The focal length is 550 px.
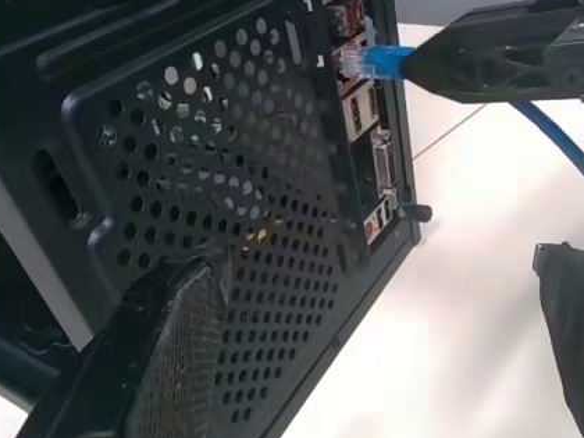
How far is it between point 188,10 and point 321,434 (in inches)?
6.71

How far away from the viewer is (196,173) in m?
0.170

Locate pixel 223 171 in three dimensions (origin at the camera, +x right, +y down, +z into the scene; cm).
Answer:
(-2.2, -1.5, 17.9)

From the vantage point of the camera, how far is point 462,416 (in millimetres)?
219

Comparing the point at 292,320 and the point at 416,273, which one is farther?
the point at 416,273

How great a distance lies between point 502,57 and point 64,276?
0.139 metres

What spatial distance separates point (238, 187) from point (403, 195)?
13.4 centimetres

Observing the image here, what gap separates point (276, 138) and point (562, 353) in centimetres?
13.2

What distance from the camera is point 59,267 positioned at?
13.8 centimetres

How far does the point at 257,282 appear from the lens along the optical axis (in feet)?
0.661

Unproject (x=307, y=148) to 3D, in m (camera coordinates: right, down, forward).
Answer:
(0.007, -0.028, 0.214)

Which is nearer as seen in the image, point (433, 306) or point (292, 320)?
point (292, 320)

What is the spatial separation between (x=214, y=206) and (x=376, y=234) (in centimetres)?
11.8

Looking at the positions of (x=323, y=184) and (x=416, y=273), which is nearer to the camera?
(x=323, y=184)

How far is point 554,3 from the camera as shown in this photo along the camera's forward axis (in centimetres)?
16.2

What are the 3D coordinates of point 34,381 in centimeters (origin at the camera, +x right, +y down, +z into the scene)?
(-13.1, 8.3, 28.9)

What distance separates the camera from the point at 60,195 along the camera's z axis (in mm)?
138

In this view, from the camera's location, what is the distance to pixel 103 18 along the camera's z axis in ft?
0.454

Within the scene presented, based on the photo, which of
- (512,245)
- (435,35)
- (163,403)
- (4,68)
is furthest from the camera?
(512,245)

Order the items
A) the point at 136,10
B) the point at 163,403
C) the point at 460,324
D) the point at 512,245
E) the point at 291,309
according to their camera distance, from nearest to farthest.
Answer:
the point at 163,403 < the point at 136,10 < the point at 291,309 < the point at 460,324 < the point at 512,245

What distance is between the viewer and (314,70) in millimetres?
210

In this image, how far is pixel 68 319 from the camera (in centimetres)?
14.8
